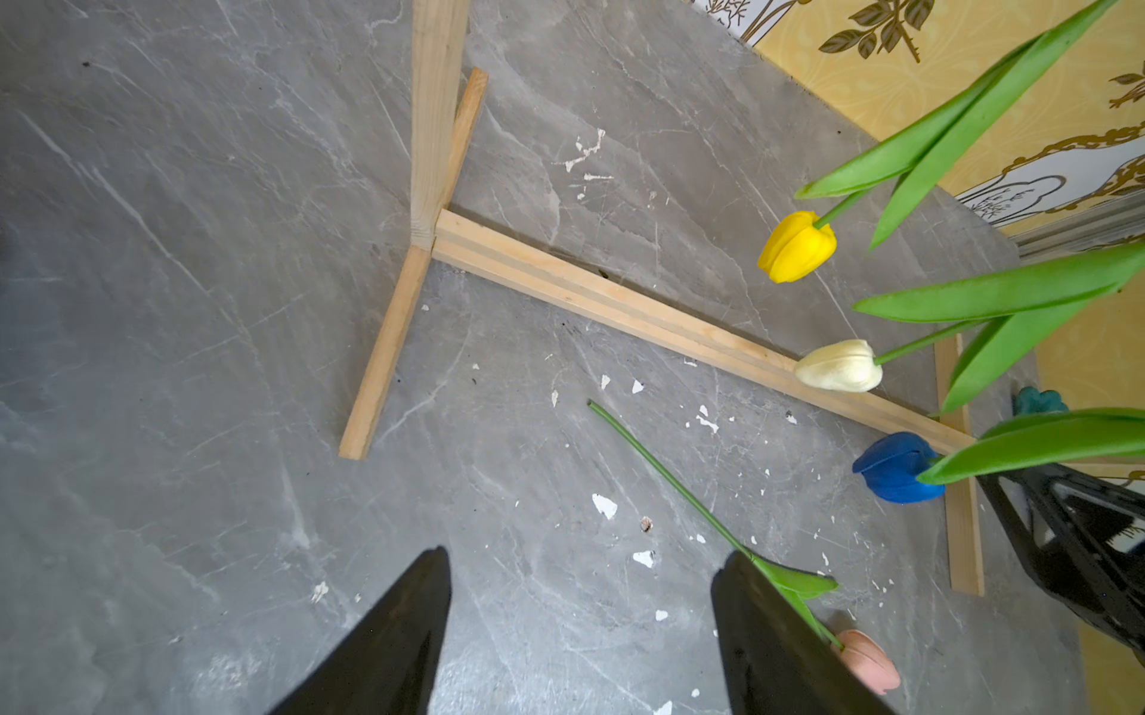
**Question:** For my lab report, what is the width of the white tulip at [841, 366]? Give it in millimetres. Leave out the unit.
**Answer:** 32

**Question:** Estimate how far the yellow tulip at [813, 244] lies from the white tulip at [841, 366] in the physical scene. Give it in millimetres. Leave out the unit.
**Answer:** 82

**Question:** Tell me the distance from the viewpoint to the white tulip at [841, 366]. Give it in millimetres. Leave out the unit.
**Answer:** 281

